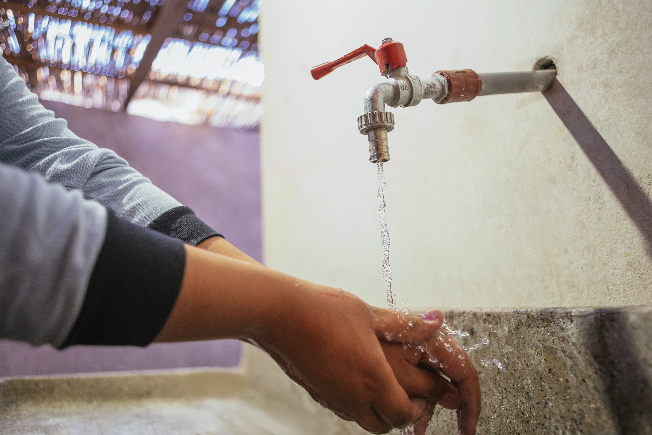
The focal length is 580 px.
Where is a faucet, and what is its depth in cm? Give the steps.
Location: (425, 89)
Endpoints: (312, 77), (555, 75)
Apparent span = √((555 − 312)² + (77 − 75)²) = 243 px
Actual span ≈ 21.1 cm
Depth = focal length × actual span ÷ apparent span = 580 × 21.1 ÷ 243 = 50.4 cm
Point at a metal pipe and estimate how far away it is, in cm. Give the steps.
Location: (516, 81)
Endpoints: (482, 85), (554, 78)
Apparent span = √((554 − 482)² + (85 − 78)²) = 72 px
Actual span ≈ 6.6 cm
Depth = focal length × actual span ÷ apparent span = 580 × 6.6 ÷ 72 = 53.2 cm
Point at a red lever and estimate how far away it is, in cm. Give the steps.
Location: (378, 56)
Endpoints: (310, 69), (405, 51)
Apparent span = √((405 − 310)² + (69 − 51)²) = 97 px
Actual span ≈ 8.6 cm
Depth = focal length × actual span ÷ apparent span = 580 × 8.6 ÷ 97 = 51.4 cm
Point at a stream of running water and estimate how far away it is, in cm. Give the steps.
Location: (384, 235)
Endpoints: (379, 161), (390, 308)
Apparent span = √((390 − 379)² + (308 − 161)²) = 147 px
Actual span ≈ 13.9 cm
Depth = focal length × actual span ÷ apparent span = 580 × 13.9 ÷ 147 = 54.8 cm
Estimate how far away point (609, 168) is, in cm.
50.5
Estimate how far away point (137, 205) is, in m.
0.60
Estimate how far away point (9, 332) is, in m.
0.32
